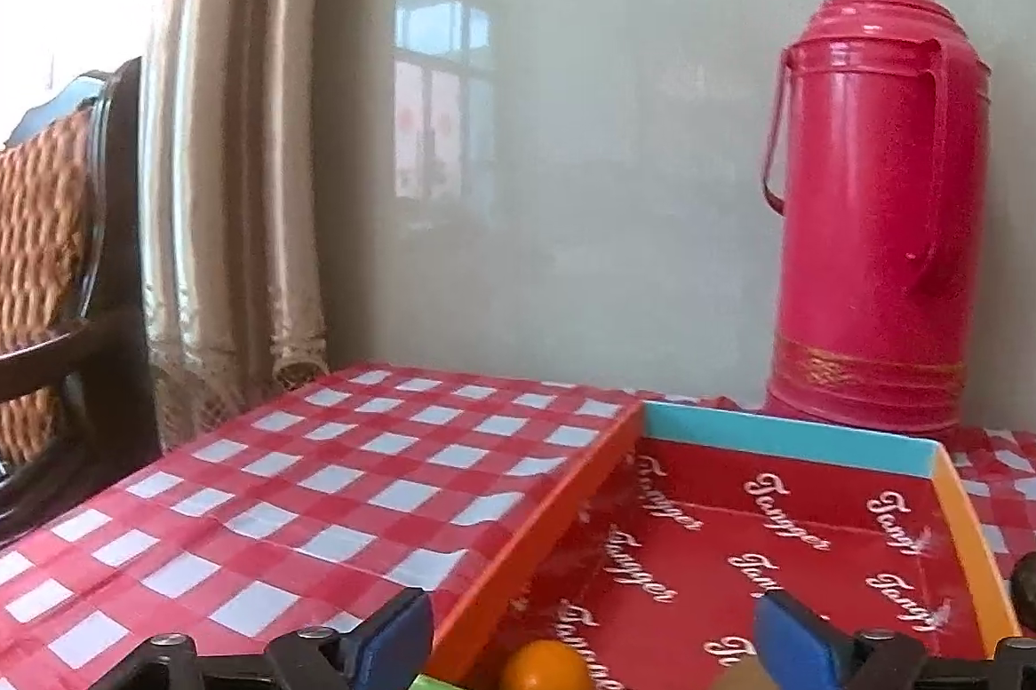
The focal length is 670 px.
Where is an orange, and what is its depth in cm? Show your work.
Pixel: (548, 676)
Opposite edges: (503, 666), (593, 684)
Apparent span = sqrt((593 - 503)^2 + (684 - 666)^2) = 92 px
Physical span ≈ 2.9 cm
Depth = focal length * physical span / apparent span = 670 * 2.9 / 92 = 21.1 cm
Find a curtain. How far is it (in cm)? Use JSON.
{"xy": [233, 121], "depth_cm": 52.4}
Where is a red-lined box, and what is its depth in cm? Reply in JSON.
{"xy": [801, 440], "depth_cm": 33.5}
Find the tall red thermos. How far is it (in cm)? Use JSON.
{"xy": [872, 201], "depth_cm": 35.3}
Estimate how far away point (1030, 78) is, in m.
0.404
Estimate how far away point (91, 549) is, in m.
0.283
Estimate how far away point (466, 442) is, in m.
0.446
